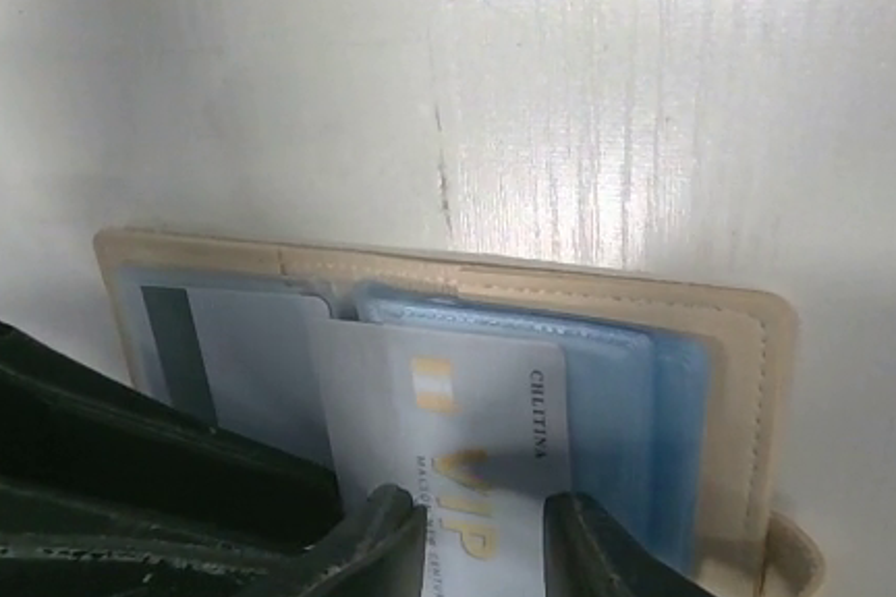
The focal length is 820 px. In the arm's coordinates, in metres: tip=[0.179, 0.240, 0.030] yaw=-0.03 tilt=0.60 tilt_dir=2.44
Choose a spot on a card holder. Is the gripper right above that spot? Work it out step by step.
Card holder: at (760, 562)
Where the gripper would land: (515, 467)
Offset right in the image ~ 0.048 m
Offset up in the image ~ -0.007 m
Image right, in the arm's axes = (cos(yaw), sin(yaw)) = (cos(-0.03), sin(-0.03)) = (1.000, -0.030)
Image up, in the arm's axes = (-sin(yaw), cos(yaw)) = (0.030, 1.000)
Move = offset right * image right + offset up * image up = 0.048 * (1.000, -0.030) + (-0.007) * (0.030, 1.000) = (0.048, -0.008) m
Target = tip + move = (0.179, 0.240) + (0.048, -0.008) = (0.227, 0.232) m
Length of the move = sqrt(0.048**2 + (-0.008)**2) = 0.049 m
Lined up (within 0.02 m)? 0.049 >= 0.02, so no
